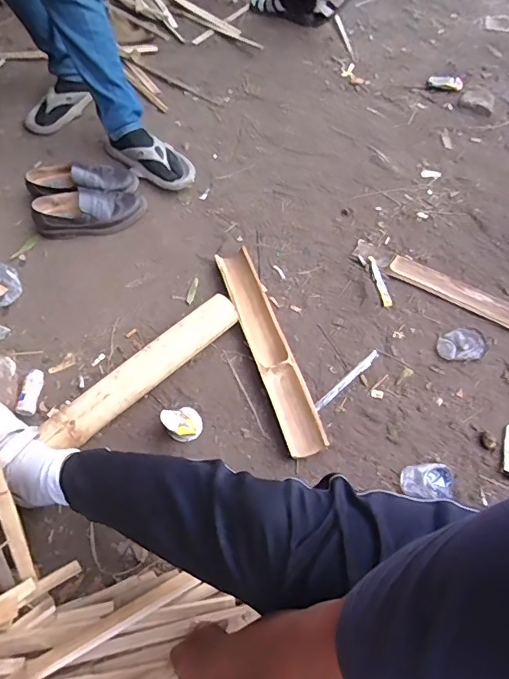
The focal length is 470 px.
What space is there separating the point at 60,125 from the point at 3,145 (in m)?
0.165

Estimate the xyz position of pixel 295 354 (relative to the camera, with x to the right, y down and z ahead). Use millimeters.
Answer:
(89, 33, 1013)

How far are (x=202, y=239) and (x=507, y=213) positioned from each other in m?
0.803

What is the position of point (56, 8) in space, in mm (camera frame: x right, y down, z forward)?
(-439, -735, 1045)

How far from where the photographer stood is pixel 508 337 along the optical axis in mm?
1038

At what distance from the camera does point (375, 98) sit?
1490 millimetres

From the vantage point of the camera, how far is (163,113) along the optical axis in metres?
1.389

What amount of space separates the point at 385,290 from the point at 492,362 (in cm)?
27.7

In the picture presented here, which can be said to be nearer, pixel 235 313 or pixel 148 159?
pixel 235 313

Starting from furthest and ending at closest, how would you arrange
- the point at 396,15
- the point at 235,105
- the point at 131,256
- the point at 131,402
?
1. the point at 396,15
2. the point at 235,105
3. the point at 131,256
4. the point at 131,402

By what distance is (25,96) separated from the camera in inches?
54.98

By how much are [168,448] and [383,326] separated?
0.539 m

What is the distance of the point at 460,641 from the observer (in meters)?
0.248

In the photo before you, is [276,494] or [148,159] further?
[148,159]

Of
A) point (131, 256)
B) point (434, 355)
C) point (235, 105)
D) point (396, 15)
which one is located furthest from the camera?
point (396, 15)

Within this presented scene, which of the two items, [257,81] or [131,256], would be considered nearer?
[131,256]

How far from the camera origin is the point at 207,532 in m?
0.536

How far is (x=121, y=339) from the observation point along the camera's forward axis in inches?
40.81

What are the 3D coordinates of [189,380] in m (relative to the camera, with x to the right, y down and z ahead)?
(-0.137, 0.087, 0.990)

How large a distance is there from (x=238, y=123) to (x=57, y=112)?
0.511 metres

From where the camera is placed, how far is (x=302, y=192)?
127.3 cm

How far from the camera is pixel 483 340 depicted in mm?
1014

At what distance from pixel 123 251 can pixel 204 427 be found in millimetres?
516
